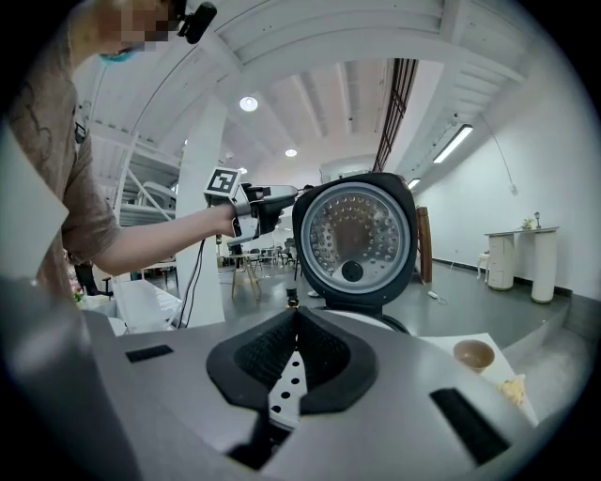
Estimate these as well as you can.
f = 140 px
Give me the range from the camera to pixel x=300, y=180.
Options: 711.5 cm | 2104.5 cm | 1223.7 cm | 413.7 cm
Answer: 711.5 cm
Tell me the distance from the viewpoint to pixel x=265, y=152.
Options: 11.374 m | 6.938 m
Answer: 6.938 m
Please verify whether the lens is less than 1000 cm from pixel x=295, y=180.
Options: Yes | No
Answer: Yes
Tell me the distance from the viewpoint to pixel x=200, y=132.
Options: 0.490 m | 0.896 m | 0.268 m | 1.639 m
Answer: 0.896 m
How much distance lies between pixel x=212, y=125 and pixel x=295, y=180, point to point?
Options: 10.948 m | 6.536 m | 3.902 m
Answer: 6.536 m
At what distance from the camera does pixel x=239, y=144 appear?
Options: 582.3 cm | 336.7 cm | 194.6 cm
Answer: 582.3 cm
